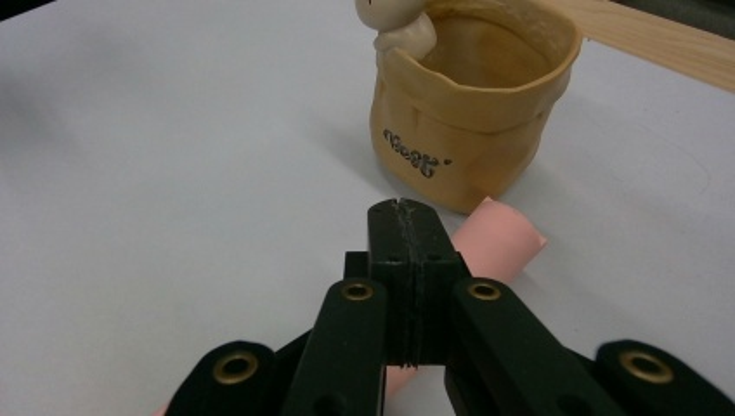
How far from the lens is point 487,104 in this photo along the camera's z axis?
130mm

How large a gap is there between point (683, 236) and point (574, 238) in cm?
4.9

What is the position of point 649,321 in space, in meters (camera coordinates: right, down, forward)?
(0.115, 0.046, 0.152)

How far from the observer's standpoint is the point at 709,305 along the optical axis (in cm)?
15.4

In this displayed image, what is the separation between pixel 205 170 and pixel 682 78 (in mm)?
297

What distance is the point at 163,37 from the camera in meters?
0.308

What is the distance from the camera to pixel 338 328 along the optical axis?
59 millimetres

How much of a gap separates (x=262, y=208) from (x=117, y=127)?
0.132 metres

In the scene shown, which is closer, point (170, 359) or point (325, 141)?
point (170, 359)

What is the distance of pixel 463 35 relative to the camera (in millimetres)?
180

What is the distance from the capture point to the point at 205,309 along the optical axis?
171mm

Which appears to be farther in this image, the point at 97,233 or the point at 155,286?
the point at 97,233

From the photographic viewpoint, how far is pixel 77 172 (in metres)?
0.227

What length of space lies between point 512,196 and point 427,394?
0.105 metres

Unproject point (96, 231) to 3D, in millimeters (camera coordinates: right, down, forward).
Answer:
(-145, 13, 201)

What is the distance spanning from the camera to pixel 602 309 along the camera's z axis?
15.7 cm

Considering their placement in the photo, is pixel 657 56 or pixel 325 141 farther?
pixel 657 56

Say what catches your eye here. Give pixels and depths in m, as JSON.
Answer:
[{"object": "yellow cup", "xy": [472, 113], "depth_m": 0.135}]
